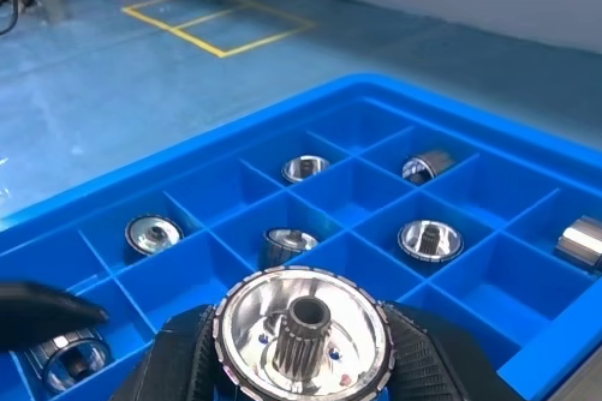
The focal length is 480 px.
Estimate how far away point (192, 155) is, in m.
0.275
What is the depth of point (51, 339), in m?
0.165
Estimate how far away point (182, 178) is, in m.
0.275
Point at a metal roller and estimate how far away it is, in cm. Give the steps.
Position in the image: (303, 343)
Edge pixels: (221, 367), (393, 361)
Apparent size = √((393 - 221)² + (367 - 361)²) = 172 px
Real size ≈ 3.1 cm
Distance from the camera = focal length · real size / apparent size = 480 · 3.1 / 172 = 8.7 cm
